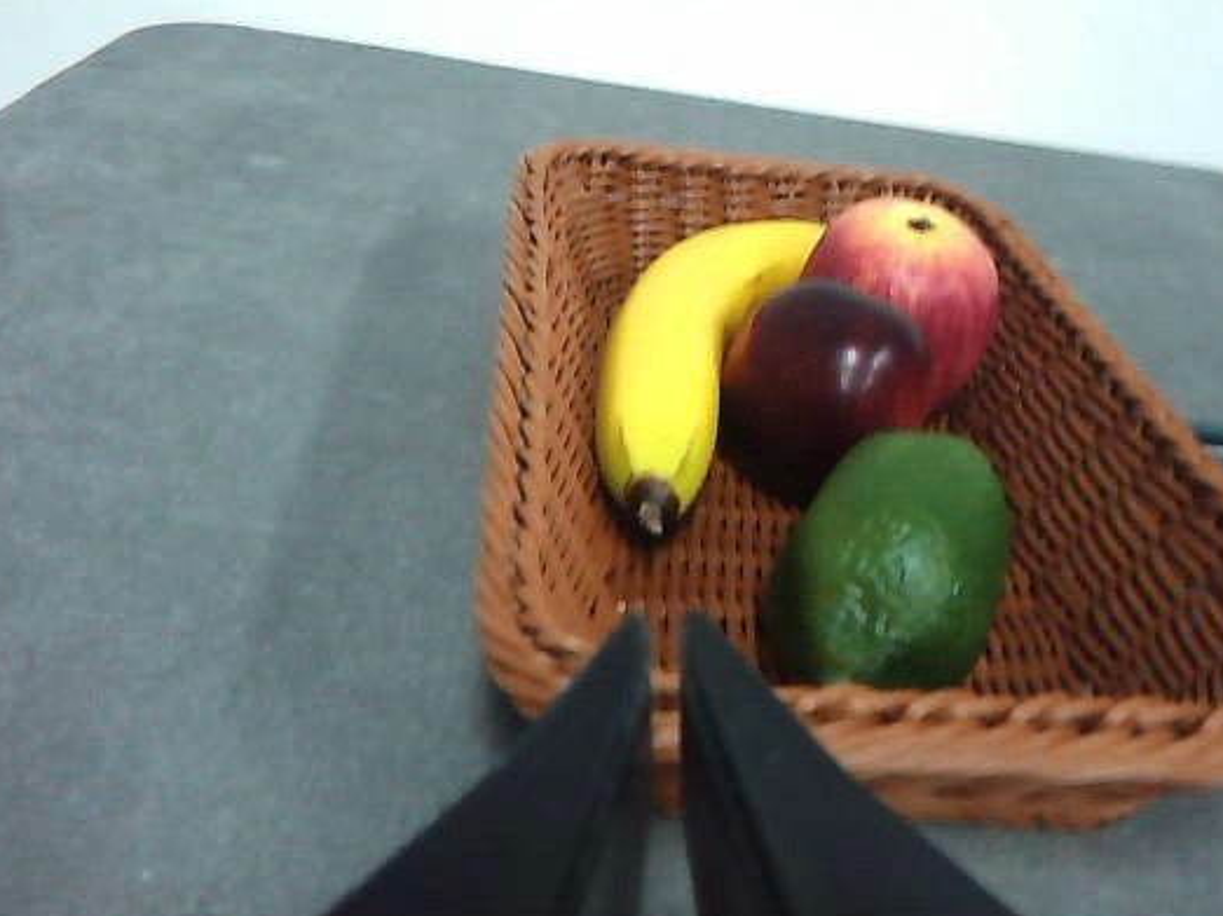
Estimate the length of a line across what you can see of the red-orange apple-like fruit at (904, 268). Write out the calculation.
Physical size ≈ 6.7 cm
Endpoints: (848, 207), (982, 351)
Size in the image = √((982 - 848)² + (351 - 207)²) = 197 px
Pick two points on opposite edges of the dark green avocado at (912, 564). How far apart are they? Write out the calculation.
Physical size ≈ 5.1 cm
Endpoints: (785, 543), (1002, 579)
Size in the image = √((1002 - 785)² + (579 - 543)²) = 220 px
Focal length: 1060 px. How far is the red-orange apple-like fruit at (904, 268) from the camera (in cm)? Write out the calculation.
Distance = focal length × physical size / size in the image = 1060 × 6.7 / 197 = 36.1 cm
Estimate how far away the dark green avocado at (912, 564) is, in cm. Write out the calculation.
Distance = focal length × physical size / size in the image = 1060 × 5.1 / 220 = 24.6 cm
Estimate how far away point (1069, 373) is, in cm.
34.1
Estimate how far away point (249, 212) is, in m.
0.467
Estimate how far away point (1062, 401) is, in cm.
34.0
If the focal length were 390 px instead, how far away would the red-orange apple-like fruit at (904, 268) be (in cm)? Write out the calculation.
Distance = focal length × physical size / size in the image = 390 × 6.7 / 197 = 13.3 cm
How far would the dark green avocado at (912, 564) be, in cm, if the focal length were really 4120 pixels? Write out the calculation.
Distance = focal length × physical size / size in the image = 4120 × 5.1 / 220 = 95.5 cm
